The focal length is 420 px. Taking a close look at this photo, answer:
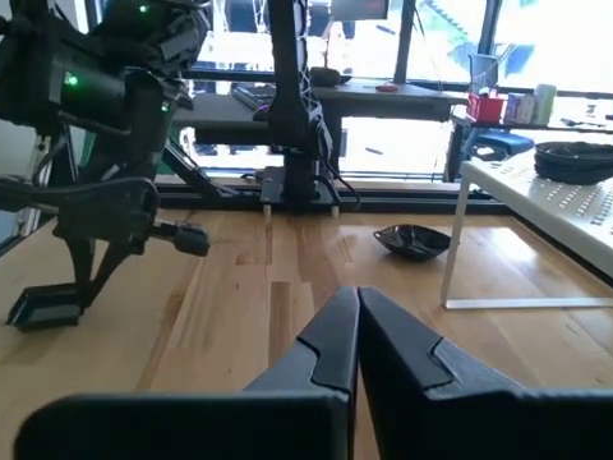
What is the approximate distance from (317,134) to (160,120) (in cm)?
31.5

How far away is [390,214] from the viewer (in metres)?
0.683

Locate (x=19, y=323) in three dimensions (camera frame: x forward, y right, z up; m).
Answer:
(0.361, -0.247, -0.081)

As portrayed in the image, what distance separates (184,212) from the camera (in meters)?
0.646

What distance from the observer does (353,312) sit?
0.086 metres

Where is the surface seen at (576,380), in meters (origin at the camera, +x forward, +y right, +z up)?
(0.337, 0.228, -0.127)

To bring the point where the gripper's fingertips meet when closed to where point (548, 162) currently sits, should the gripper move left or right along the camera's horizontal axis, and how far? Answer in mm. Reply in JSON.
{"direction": "right", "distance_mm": 183}

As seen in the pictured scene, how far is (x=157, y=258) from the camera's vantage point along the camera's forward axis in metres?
0.504

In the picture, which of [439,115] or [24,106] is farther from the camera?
[439,115]

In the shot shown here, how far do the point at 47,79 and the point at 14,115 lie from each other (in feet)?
0.109

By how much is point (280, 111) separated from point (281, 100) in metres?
0.017

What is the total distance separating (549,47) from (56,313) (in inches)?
153.88

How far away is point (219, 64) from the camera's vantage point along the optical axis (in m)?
3.164

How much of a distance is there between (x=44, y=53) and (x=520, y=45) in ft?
12.326

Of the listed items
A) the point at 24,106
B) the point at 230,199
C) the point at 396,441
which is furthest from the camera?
the point at 230,199

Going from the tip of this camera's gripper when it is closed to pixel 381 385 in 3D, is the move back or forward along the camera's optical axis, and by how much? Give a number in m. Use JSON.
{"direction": "back", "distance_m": 0.030}

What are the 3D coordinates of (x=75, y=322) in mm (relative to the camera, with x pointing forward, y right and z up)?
(378, -208, -84)

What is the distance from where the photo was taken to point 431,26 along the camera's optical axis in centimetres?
319.8

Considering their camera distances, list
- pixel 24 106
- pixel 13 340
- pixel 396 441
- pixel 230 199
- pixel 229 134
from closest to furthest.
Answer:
pixel 396 441 → pixel 24 106 → pixel 13 340 → pixel 230 199 → pixel 229 134

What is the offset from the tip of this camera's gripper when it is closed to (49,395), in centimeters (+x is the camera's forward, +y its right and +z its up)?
(19.5, -20.1, -10.1)

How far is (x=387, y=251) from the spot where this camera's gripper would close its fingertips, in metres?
0.451

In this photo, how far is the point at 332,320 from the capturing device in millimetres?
82

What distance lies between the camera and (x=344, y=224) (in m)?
0.632

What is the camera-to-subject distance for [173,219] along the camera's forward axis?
24.40 inches

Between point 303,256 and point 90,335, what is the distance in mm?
253

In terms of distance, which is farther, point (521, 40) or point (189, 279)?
point (521, 40)

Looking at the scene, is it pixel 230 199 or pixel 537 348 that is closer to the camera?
pixel 537 348
